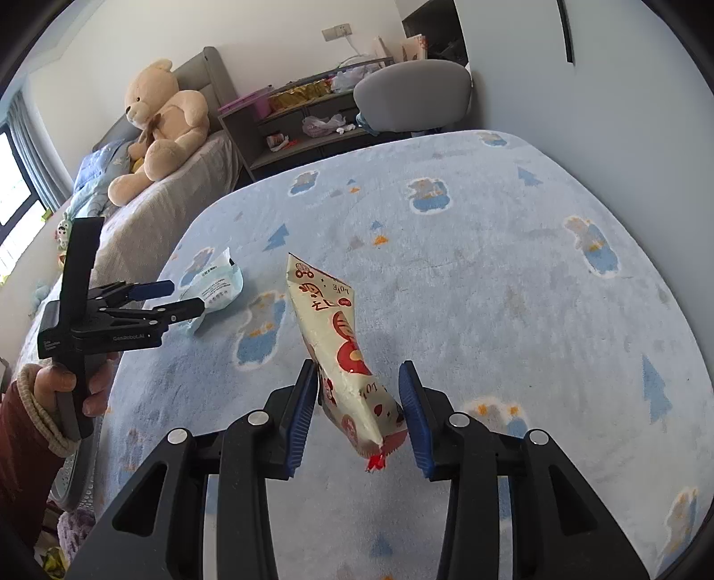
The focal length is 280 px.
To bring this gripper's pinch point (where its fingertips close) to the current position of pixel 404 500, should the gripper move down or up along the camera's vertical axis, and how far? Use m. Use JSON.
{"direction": "down", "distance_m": 0.083}

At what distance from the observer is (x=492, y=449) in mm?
60

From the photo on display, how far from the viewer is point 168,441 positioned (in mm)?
59

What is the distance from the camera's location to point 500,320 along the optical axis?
0.186 meters

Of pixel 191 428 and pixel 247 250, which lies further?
pixel 247 250

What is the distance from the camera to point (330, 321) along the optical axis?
0.114 meters

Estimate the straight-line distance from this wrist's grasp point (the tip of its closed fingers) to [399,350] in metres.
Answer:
0.074

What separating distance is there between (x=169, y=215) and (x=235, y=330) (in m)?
0.906

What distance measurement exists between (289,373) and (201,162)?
1.275m

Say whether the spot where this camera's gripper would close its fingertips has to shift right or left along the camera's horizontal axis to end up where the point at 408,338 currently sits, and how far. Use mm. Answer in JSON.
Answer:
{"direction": "right", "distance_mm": 37}

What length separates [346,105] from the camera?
117.9 centimetres

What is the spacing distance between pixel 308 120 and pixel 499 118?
907 millimetres

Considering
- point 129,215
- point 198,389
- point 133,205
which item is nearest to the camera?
point 198,389

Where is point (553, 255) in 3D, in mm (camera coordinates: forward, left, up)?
(206, -182, 40)

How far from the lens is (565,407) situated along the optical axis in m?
0.131

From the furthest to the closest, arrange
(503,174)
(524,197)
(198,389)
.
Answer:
(503,174), (524,197), (198,389)

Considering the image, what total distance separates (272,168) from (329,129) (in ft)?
1.307

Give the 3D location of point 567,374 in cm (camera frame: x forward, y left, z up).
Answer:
(14.3, -14.5, -5.2)

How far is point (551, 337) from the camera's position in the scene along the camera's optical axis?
0.537ft

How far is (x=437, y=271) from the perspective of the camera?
234mm

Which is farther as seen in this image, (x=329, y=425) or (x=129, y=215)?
(x=129, y=215)

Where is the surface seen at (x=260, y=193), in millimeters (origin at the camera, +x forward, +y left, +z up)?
(466, 182, 198)

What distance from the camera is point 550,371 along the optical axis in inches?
5.89

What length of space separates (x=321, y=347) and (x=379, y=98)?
30.70 inches

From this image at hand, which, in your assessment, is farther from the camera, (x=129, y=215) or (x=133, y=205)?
(x=133, y=205)

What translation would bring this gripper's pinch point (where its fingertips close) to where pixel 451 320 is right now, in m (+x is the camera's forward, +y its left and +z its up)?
(0.071, -0.070, 0.021)

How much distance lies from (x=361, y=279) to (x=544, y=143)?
0.468 m
